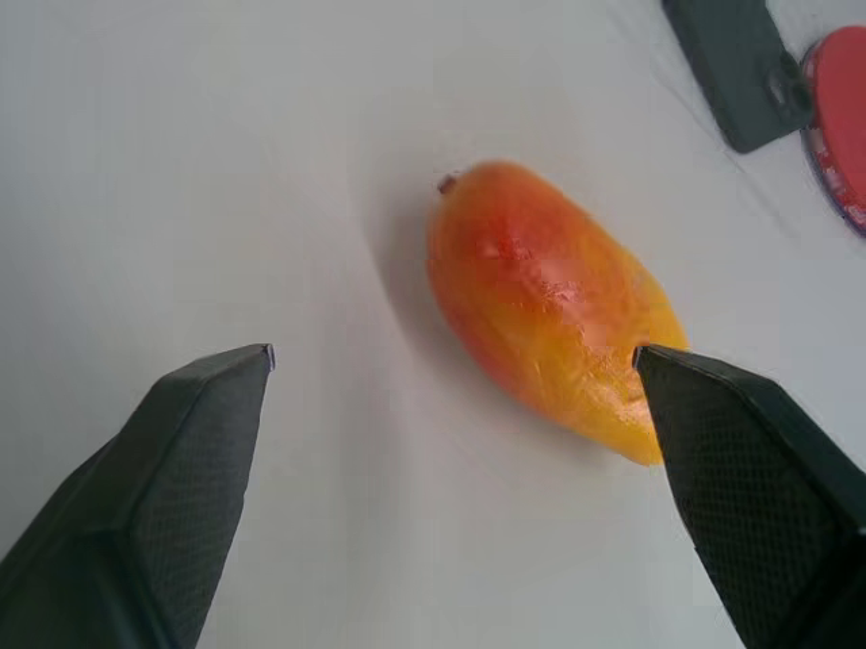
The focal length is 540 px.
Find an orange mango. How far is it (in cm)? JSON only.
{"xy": [551, 304], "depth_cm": 14.9}
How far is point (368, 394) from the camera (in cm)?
17.6
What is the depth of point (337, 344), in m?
0.175
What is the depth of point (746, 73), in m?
0.284
